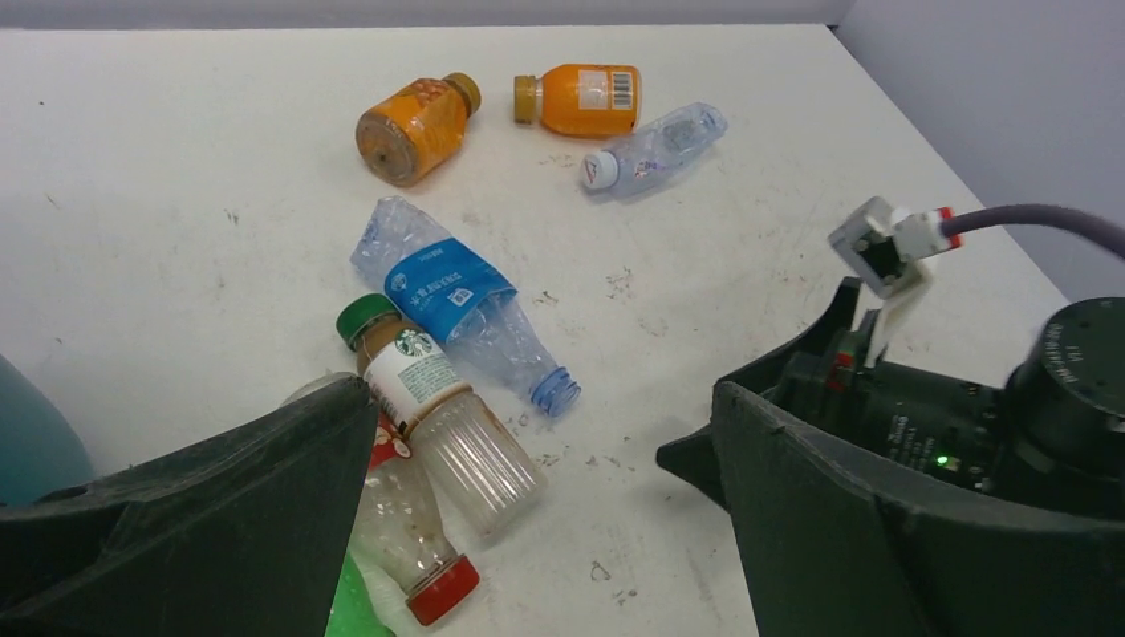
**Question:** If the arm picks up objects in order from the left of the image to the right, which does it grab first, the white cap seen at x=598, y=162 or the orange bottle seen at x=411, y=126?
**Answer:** The orange bottle

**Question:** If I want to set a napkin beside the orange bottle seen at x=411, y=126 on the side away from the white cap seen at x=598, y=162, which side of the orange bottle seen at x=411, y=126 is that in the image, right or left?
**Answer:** Left

